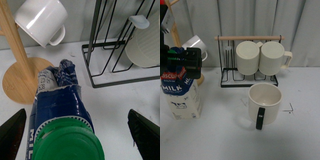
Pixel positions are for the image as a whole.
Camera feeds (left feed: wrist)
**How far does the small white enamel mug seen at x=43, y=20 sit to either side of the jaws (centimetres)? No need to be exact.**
4 centimetres left

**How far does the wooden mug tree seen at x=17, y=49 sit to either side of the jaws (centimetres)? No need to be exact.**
8 centimetres left

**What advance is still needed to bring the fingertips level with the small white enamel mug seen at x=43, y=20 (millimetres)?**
134 millimetres

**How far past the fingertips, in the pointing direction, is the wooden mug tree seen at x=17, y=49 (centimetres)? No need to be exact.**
14 centimetres

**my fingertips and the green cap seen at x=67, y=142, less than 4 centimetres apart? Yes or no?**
no

